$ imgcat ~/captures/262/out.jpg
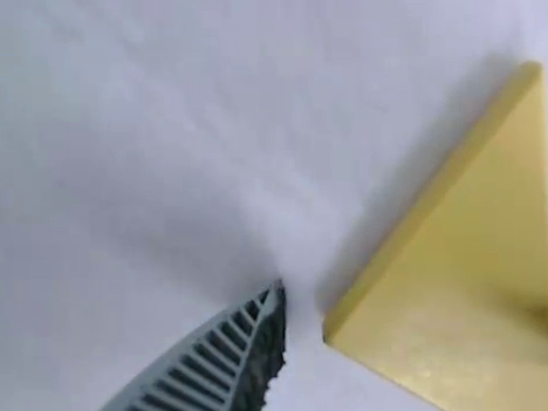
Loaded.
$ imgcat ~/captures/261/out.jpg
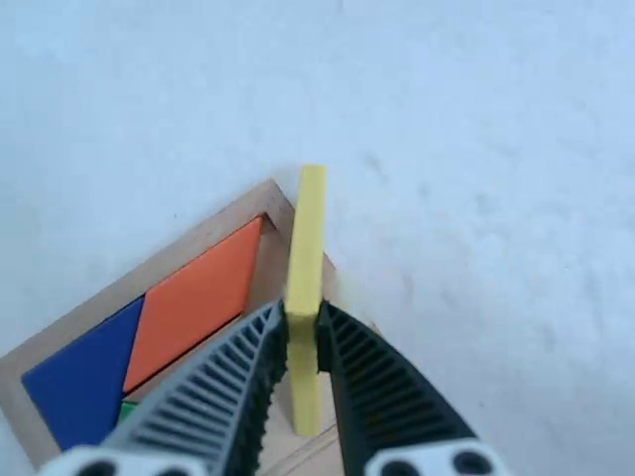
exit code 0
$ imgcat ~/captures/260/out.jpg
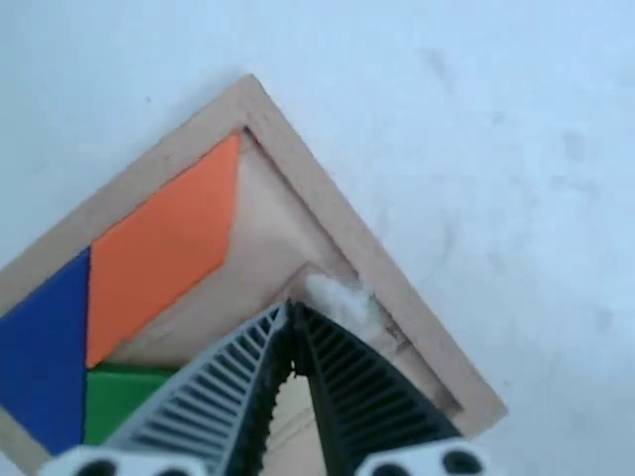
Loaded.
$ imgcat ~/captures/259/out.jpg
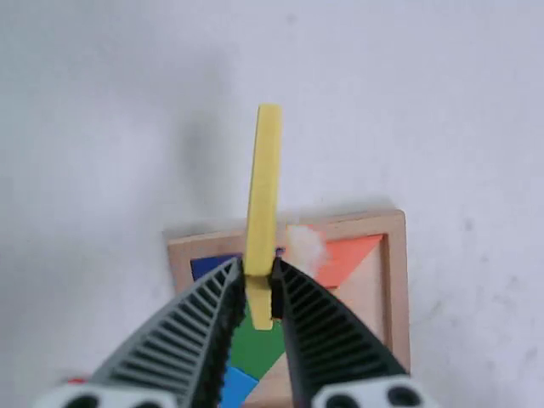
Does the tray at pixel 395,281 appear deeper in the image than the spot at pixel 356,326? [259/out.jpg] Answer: yes
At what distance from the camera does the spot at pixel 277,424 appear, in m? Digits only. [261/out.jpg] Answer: 0.156
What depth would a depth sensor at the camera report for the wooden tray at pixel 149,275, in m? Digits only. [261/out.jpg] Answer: 0.165
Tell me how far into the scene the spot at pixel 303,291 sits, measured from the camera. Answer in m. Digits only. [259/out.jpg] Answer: 0.110
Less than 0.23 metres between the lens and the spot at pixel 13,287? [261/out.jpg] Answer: yes
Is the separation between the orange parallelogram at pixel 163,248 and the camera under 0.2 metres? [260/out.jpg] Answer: yes
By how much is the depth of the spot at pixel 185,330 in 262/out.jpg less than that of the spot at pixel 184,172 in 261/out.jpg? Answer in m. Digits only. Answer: 0.056
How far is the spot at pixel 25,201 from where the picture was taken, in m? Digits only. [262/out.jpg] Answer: 0.111
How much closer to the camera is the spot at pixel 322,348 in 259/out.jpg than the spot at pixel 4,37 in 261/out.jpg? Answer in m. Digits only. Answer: 0.096
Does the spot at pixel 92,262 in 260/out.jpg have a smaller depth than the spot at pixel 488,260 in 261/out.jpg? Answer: yes
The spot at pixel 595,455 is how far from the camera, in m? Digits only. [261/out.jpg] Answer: 0.158
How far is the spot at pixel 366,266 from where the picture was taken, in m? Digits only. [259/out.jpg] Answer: 0.210
